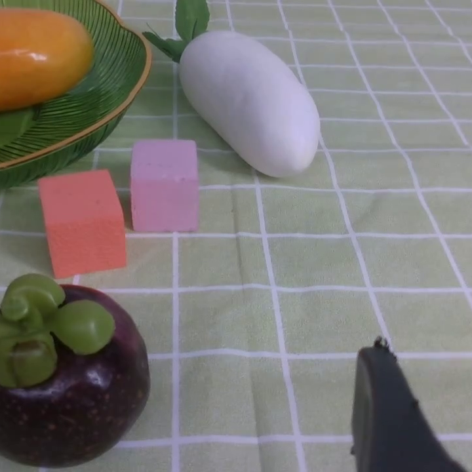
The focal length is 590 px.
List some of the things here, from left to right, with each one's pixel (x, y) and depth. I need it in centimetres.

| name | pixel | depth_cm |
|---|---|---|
| red block | [83, 214] | 27.0 |
| pink block | [164, 185] | 29.3 |
| white radish | [243, 90] | 33.0 |

